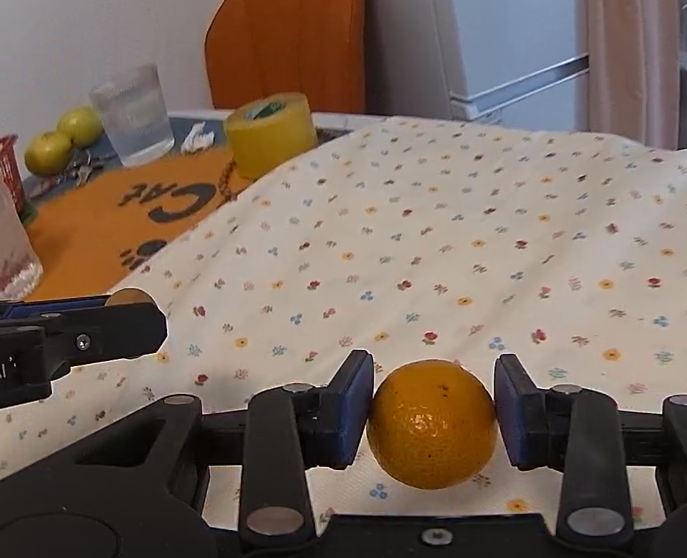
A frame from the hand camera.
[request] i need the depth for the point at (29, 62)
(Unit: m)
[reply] 0.988 m
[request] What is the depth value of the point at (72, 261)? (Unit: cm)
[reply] 44.5 cm
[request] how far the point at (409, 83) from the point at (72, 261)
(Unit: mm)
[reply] 749 mm
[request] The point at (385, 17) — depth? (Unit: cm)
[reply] 95.6 cm
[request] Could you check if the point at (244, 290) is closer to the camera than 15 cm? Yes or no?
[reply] no
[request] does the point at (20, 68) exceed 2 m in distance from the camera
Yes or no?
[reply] no
